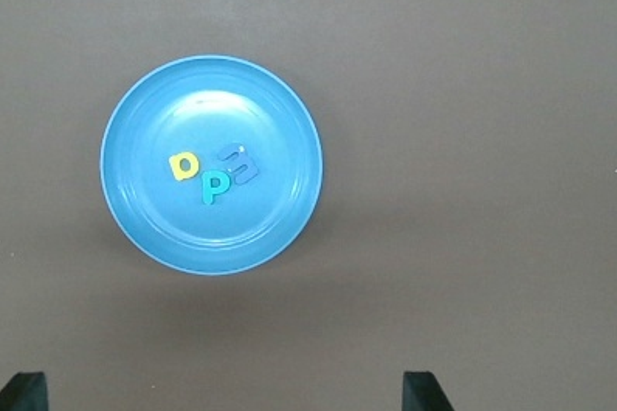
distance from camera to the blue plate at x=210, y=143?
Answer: 55.3 cm.
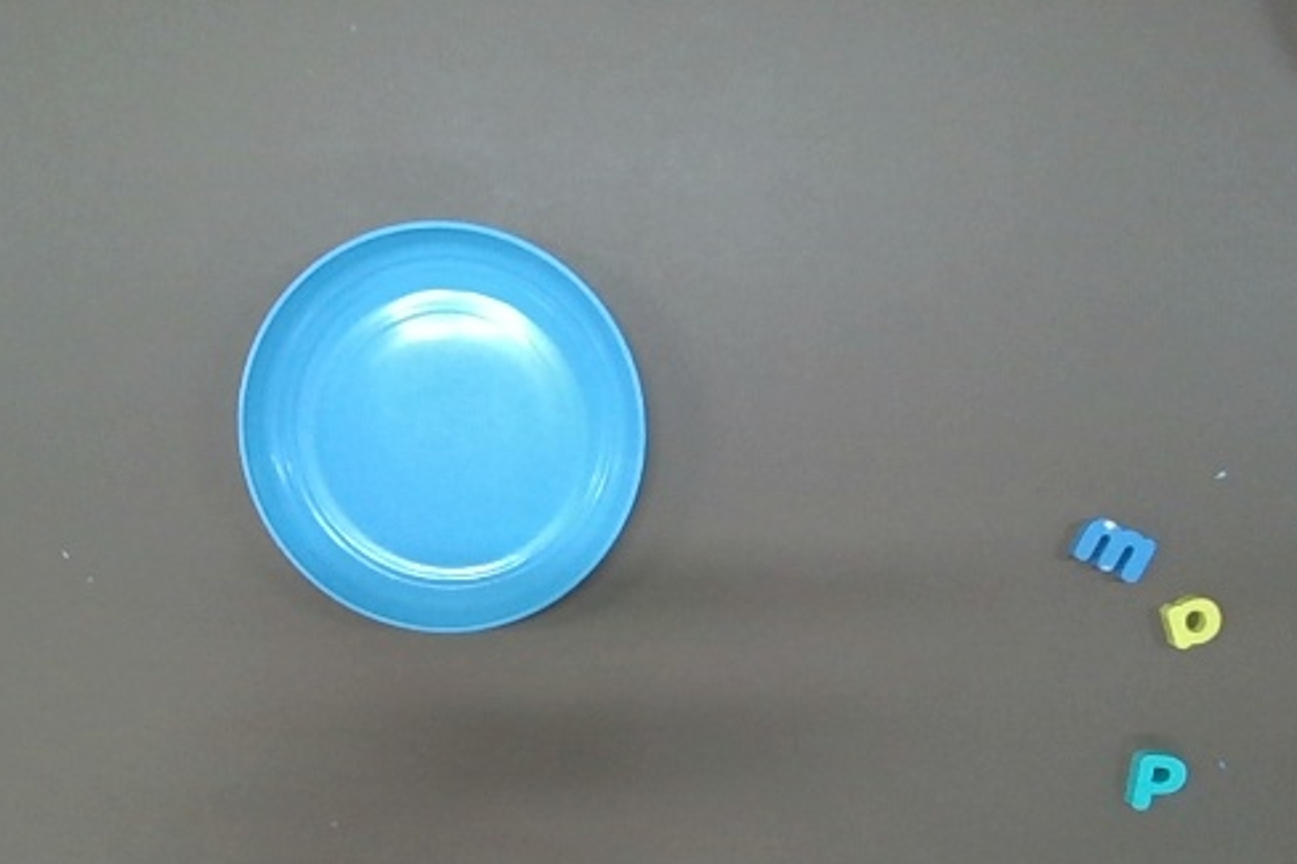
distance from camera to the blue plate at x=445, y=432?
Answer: 51.4 cm.
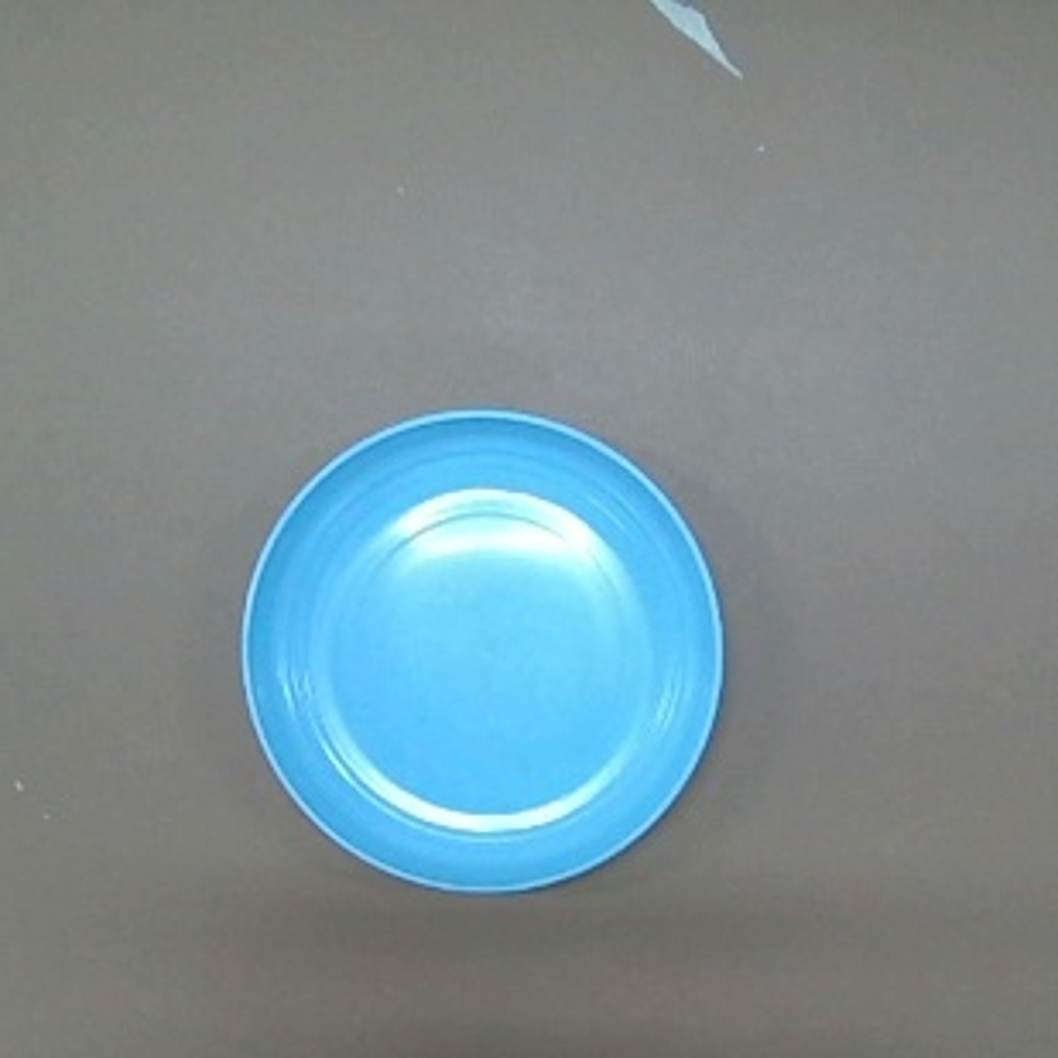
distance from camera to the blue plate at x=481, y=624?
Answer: 56.1 cm.
